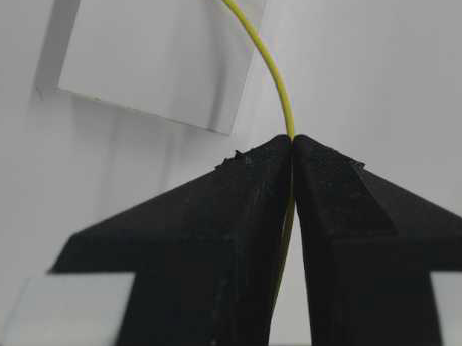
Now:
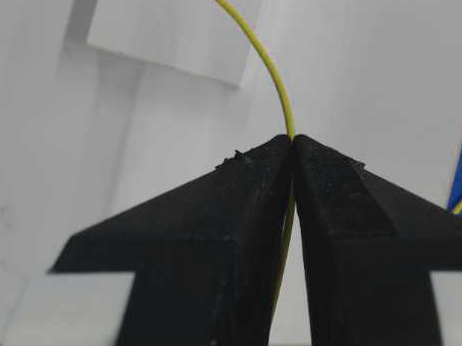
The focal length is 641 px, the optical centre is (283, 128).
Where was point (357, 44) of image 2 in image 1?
[366, 78]
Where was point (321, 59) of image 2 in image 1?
[326, 96]
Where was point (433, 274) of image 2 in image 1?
on the gripper
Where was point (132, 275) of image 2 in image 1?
on the gripper
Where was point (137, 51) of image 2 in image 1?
[116, 97]
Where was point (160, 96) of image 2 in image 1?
[145, 140]
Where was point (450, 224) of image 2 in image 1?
on the gripper
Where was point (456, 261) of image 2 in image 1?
on the gripper
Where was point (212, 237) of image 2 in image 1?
on the gripper
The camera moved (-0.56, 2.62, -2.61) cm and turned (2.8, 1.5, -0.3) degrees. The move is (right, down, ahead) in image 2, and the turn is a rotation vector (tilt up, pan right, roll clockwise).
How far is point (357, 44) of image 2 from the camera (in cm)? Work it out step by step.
Same point in image 1: (366, 78)
Lens distortion: small
Without the rotation = (366, 78) rotated by (-2.8, -1.5, 0.3) degrees = (349, 110)
Parallax in y = 110 - 44 = 66 px
Pixels from centre = 110 - 128 = -18 px
Depth = (focal length * move down - pixels from centre * move ahead) / parallax = (641 * 2.62 - (-18) * (-2.61)) / 66 = (1679.42 - 46.98) / 66 = 1632.44 / 66 = 24.7 cm
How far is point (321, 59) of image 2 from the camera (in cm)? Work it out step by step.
Same point in image 1: (326, 96)
Lens distortion: small
Without the rotation = (326, 96) rotated by (-2.8, -1.5, 0.3) degrees = (309, 128)
Parallax in y = 128 - 59 = 69 px
Pixels from centre = 128 - 128 = 0 px
Depth = (focal length * move down - pixels from centre * move ahead) / parallax = (641 * 2.62 - 0 * (-2.61)) / 69 = (1679.42 - 0) / 69 = 1679.42 / 69 = 24.3 cm
